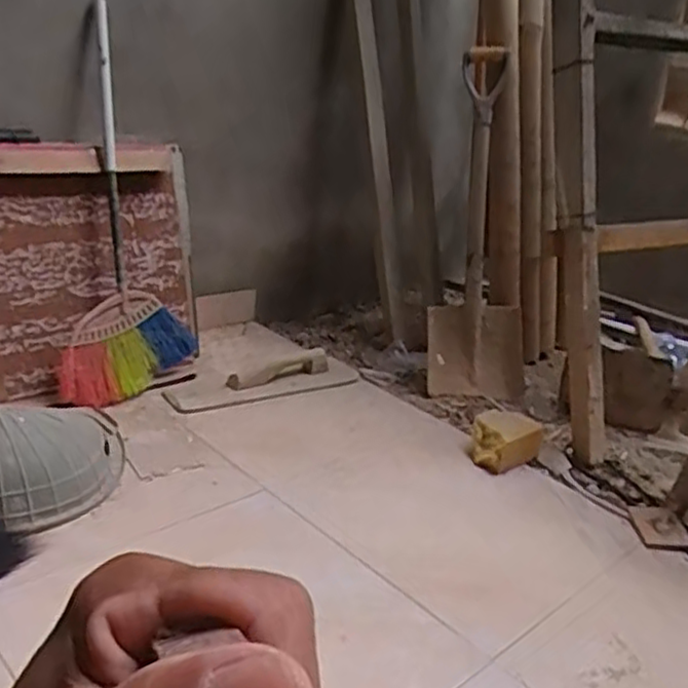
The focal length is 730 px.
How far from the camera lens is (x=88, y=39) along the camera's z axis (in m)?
2.108

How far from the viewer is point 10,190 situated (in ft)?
4.582

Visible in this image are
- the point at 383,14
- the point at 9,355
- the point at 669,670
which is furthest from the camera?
the point at 383,14

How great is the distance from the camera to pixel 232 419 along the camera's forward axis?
59.16 inches

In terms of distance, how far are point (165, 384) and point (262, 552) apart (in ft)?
2.047

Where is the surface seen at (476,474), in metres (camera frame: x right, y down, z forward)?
(0.258, 0.254, 1.410)

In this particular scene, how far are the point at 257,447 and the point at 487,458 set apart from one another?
44.8cm

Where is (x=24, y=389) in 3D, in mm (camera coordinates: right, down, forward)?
(-644, 92, 1465)

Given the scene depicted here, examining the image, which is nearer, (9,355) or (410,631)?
(410,631)

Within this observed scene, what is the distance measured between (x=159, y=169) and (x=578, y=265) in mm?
970

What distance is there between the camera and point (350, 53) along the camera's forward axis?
7.052 ft

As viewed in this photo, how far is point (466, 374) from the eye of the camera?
70.15 inches

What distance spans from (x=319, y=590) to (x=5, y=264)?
919 millimetres

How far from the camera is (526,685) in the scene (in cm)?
92.8

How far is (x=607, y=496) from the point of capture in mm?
1391

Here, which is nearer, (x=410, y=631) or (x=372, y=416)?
(x=410, y=631)

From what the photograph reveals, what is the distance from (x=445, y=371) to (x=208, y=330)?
0.624 metres

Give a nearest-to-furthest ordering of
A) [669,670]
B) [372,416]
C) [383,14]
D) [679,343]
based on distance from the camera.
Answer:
[669,670] < [372,416] < [679,343] < [383,14]

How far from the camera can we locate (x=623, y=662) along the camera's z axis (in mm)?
988

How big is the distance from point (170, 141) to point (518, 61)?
0.948 meters

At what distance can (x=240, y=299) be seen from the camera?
200.2 cm

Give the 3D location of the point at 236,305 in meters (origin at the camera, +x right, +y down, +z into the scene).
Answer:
(-0.296, -0.106, 2.009)
